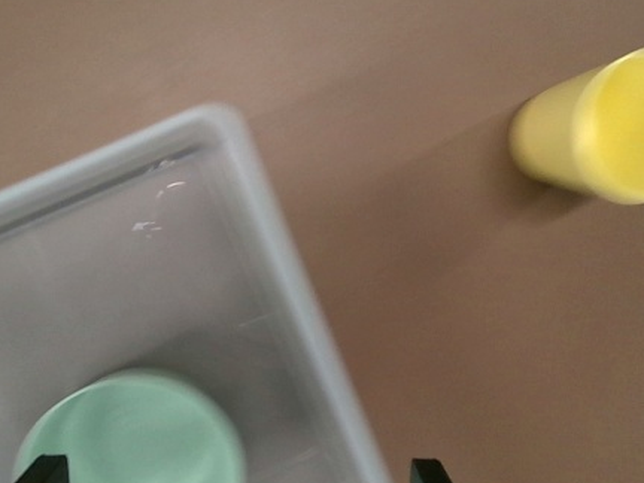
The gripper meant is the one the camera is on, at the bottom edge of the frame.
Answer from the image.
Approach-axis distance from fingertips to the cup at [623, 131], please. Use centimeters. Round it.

19 cm.

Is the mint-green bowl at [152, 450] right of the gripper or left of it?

Left.

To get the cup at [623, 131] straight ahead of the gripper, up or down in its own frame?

Up.

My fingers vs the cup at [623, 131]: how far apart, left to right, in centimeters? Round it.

21 cm right.

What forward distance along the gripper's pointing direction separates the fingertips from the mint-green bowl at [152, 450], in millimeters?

193 mm.

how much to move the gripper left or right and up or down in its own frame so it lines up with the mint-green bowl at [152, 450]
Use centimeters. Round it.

7 cm left / 8 cm down.

